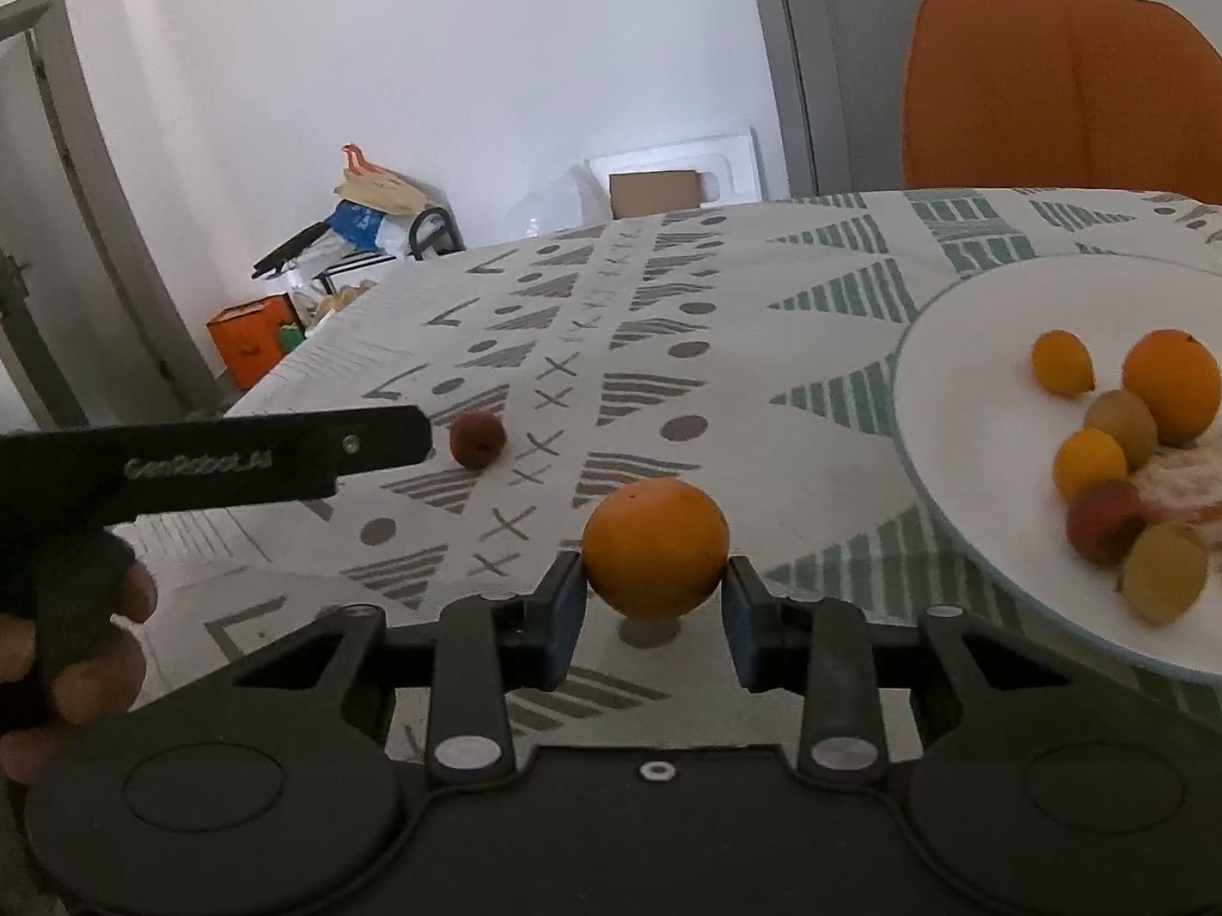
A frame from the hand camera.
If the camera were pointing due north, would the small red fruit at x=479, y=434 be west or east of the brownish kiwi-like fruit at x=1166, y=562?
west
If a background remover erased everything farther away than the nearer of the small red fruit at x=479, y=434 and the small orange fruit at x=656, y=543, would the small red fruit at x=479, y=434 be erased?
yes
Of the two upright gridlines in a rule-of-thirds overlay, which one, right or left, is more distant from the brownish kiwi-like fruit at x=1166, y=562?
left
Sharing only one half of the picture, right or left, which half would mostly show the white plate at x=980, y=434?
right
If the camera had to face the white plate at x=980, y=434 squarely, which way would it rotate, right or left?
right
